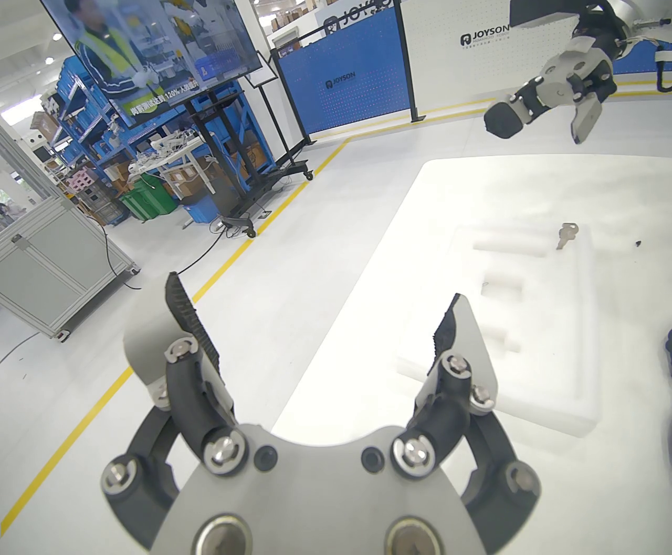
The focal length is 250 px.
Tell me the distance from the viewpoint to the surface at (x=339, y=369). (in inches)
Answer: 14.3
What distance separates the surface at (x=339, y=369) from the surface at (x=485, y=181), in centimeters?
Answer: 55.1
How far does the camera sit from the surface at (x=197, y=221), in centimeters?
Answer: 295.4
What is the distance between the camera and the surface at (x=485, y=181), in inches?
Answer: 22.5
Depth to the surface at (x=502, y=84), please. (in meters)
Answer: 2.195
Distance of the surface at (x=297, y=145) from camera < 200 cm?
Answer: no
